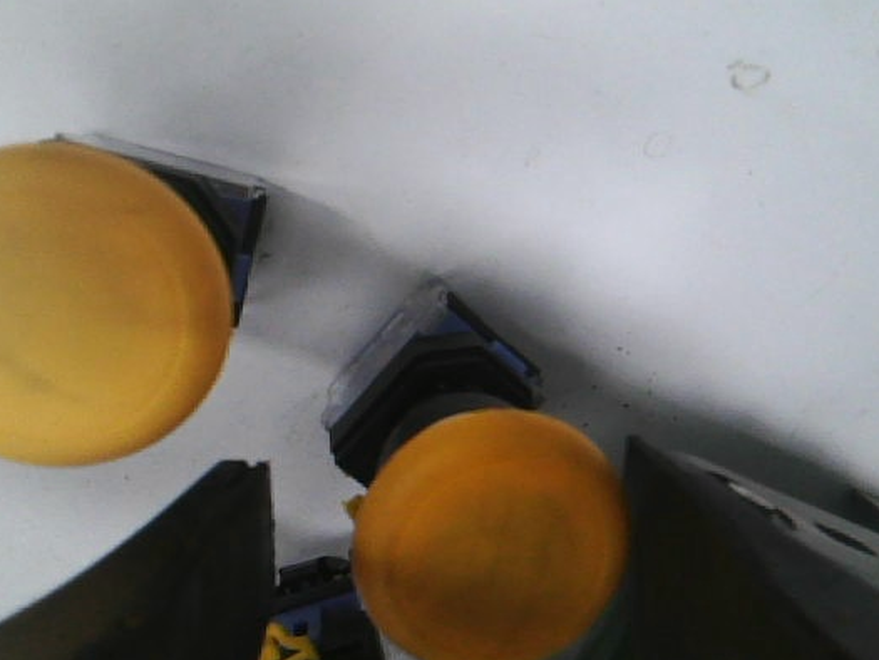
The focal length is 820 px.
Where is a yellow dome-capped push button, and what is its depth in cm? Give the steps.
Position in the image: (69, 295)
Opposite edges: (69, 144), (69, 463)
Apparent size = 463 - 144 = 319 px
True size ≈ 3.8 cm
Depth = focal length × true size / apparent size = 820 × 3.8 / 319 = 9.8 cm
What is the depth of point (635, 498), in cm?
11.7
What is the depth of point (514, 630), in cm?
11.3
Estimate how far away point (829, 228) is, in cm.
18.9
